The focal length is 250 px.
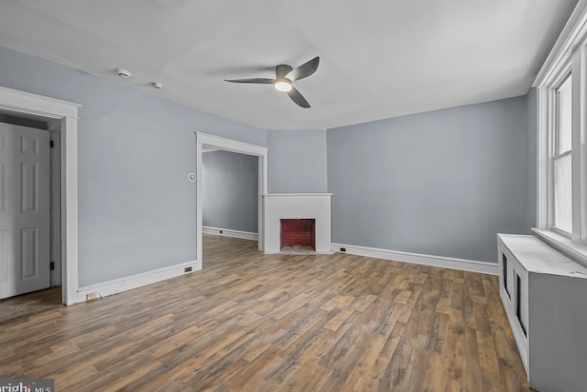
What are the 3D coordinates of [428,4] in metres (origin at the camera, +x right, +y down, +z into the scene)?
(0.96, -1.36, 1.80)

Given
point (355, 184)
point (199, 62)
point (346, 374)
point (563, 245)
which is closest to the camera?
point (346, 374)

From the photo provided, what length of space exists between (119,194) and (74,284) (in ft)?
3.51

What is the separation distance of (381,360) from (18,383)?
7.85 ft

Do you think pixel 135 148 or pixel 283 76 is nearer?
pixel 283 76

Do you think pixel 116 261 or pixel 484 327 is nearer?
pixel 484 327

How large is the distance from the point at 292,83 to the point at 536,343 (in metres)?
2.90

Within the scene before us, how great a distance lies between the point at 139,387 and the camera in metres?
1.55

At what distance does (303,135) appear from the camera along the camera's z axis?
5.35m

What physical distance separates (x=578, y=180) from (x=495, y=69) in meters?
1.51

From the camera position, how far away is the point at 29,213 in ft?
10.0

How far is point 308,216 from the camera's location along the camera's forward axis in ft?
16.8

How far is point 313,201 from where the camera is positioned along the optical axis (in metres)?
5.13

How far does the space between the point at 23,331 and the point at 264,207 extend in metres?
3.61

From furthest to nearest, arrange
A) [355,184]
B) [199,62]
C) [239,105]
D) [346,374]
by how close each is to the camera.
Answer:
[355,184], [239,105], [199,62], [346,374]

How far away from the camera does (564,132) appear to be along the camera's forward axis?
2.51m

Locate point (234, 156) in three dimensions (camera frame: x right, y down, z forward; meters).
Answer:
(-1.62, -1.09, 6.95)

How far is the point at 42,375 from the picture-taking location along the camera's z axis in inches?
65.5

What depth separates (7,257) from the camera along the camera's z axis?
2.88m

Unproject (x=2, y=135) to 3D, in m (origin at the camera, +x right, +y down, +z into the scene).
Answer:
(-3.26, -0.68, 2.83)

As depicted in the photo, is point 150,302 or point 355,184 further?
point 355,184

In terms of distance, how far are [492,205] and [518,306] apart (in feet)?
6.92

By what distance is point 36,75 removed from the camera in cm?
252
